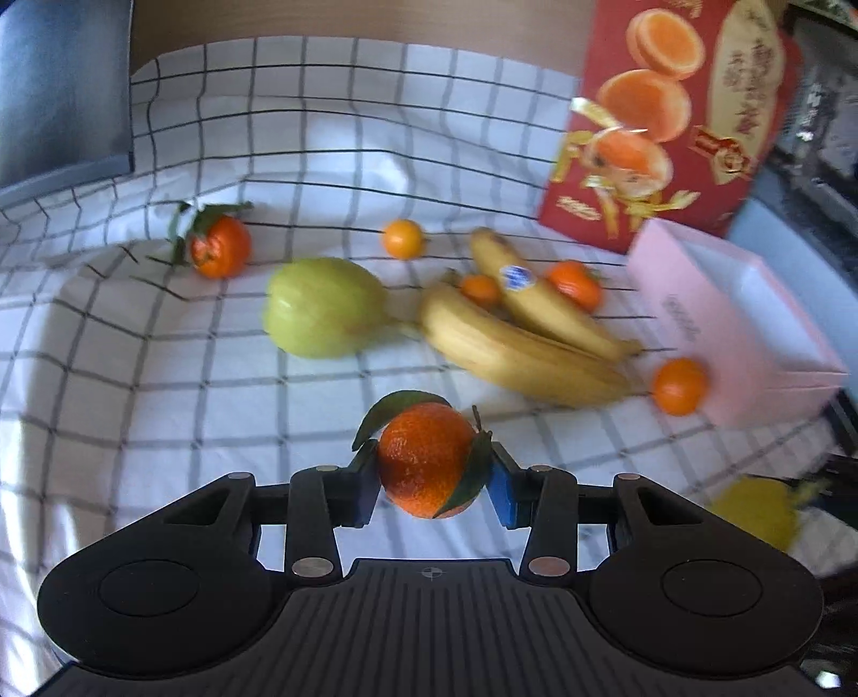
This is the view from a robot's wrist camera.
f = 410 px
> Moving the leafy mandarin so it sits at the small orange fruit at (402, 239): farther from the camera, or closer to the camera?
farther
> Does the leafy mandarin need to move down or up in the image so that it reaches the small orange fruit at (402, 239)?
up
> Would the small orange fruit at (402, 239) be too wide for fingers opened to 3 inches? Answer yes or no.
no
